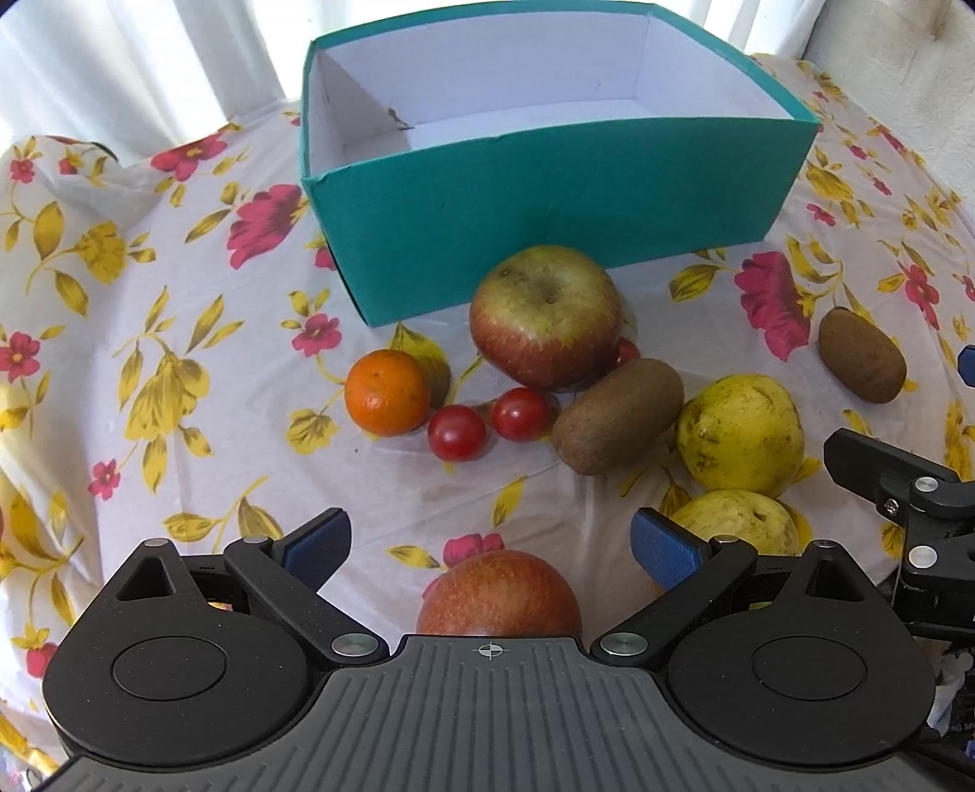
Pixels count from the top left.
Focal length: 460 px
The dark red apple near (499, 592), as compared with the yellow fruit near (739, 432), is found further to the left in the image.
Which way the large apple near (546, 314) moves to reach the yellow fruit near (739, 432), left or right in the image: right.
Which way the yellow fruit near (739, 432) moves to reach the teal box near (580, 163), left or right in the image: left.
